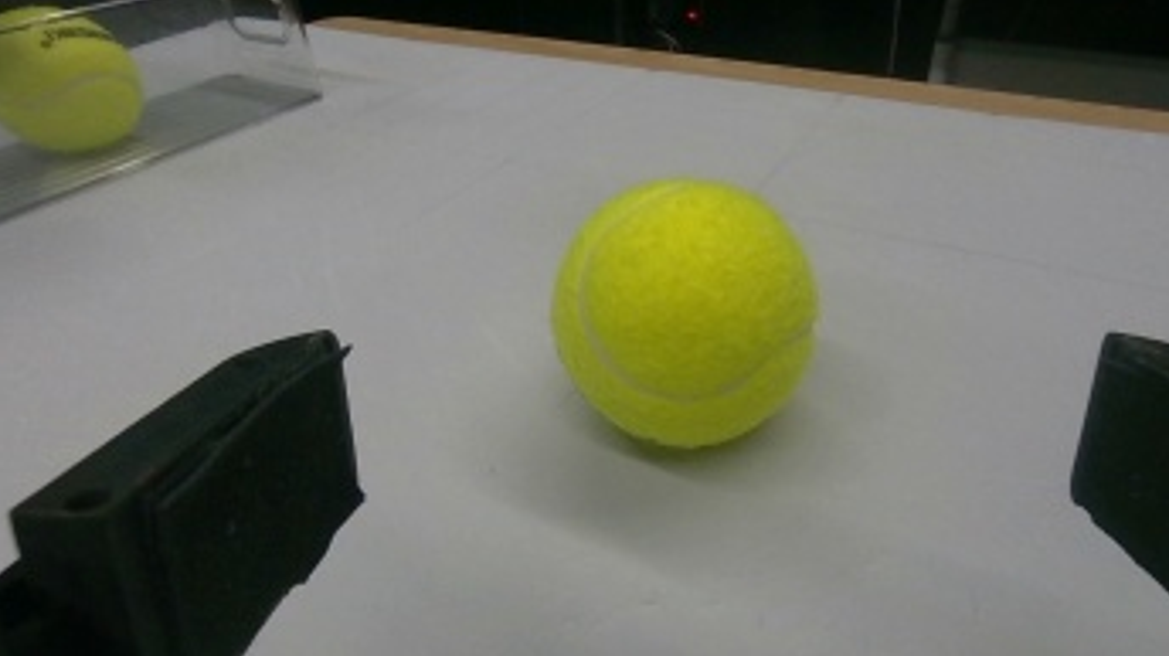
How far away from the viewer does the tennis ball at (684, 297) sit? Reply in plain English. That's 15.5 centimetres.
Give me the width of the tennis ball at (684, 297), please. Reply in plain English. That'd be about 6.1 centimetres.
